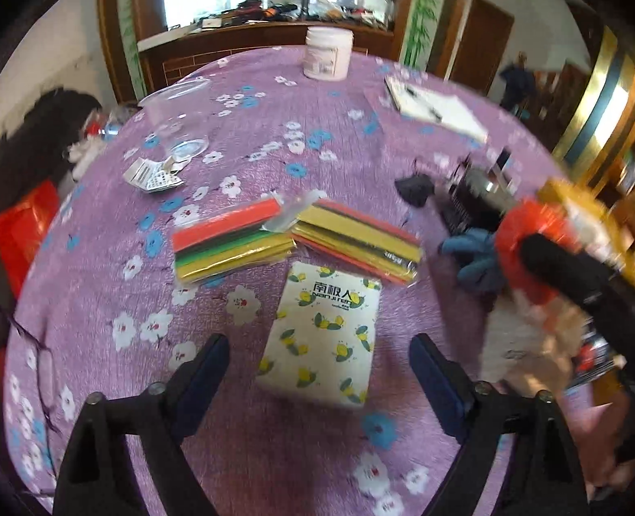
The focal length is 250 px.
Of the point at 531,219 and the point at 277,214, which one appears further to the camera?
the point at 277,214

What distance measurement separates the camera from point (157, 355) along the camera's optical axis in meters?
0.125

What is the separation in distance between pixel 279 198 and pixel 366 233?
3.21 inches

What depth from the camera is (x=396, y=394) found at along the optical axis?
0.125m

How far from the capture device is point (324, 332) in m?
0.117

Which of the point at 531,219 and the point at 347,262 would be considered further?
the point at 347,262

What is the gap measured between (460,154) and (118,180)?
1.395ft

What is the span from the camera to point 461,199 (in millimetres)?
170

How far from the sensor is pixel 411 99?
1.196ft

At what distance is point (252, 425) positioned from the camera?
0.365 feet

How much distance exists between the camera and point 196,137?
22.8cm

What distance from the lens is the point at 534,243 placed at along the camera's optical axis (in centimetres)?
7.3

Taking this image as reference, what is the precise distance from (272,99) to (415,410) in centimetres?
40.5

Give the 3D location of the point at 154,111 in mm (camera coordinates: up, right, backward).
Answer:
(146, -160, -175)

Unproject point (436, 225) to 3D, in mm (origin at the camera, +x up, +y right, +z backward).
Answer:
(29, 102, -197)

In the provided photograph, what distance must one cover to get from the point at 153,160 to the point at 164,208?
0.097 meters

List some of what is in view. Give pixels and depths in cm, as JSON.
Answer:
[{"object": "tissue pack", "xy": [325, 334], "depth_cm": 11.7}]

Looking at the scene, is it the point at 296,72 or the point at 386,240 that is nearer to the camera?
the point at 386,240
